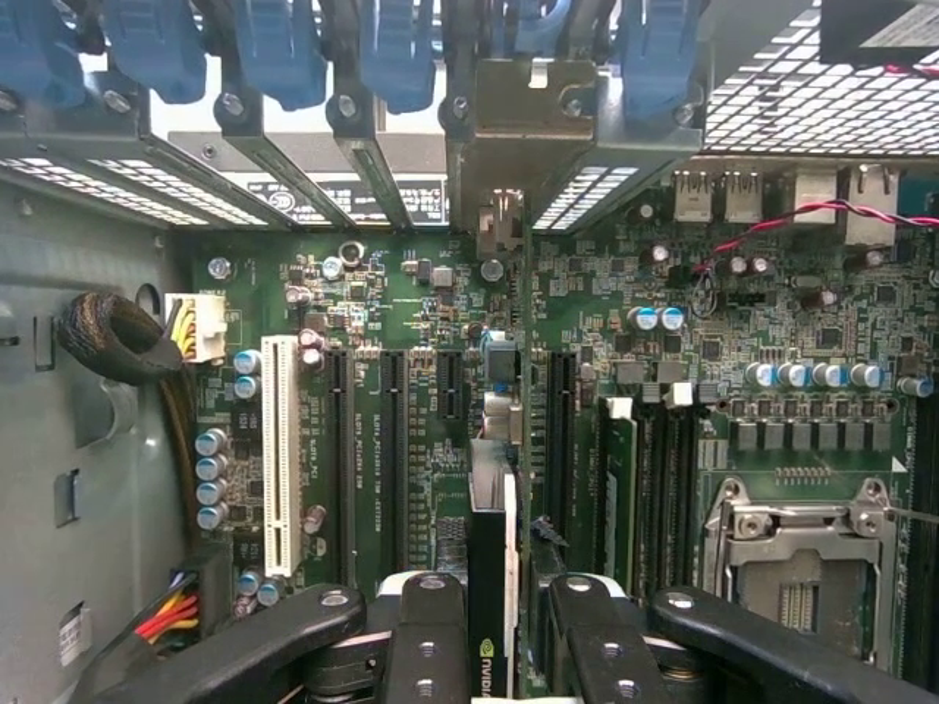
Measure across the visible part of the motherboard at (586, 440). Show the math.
Actual size: about 27.1 cm
Edges: (199, 463), (916, 422)
Size in the image = sqrt((916 - 199)^2 + (463 - 422)^2) = 718 px
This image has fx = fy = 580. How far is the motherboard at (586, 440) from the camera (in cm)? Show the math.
Distance = focal length * actual size / size in the image = 580 * 27.1 / 718 = 21.9 cm
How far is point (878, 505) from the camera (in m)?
0.221
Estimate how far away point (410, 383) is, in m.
0.216
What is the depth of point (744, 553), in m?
0.217
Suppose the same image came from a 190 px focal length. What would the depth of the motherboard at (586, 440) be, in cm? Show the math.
Distance = focal length * actual size / size in the image = 190 * 27.1 / 718 = 7.2 cm
